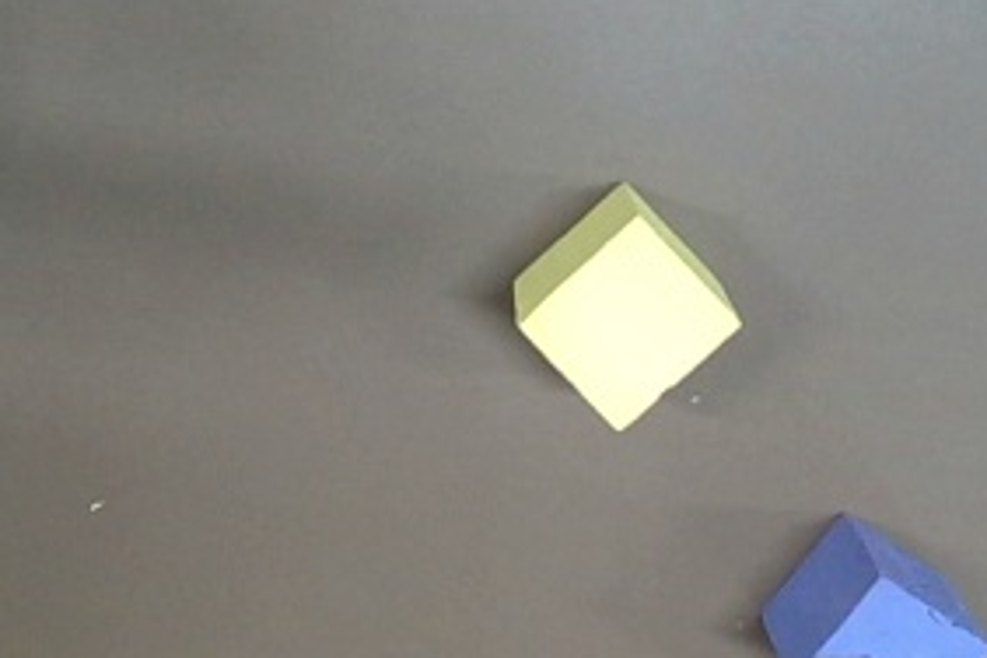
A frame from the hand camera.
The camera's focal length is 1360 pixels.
<question>Check whether the yellow block at (624, 306) measures more than 4 centimetres from side to side. Answer in JSON.</question>
<answer>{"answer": true}</answer>
<question>How far into the scene is the yellow block at (624, 306), counting from the camera? Use centimeters. Answer in JSON.</question>
<answer>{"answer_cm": 50.2}</answer>
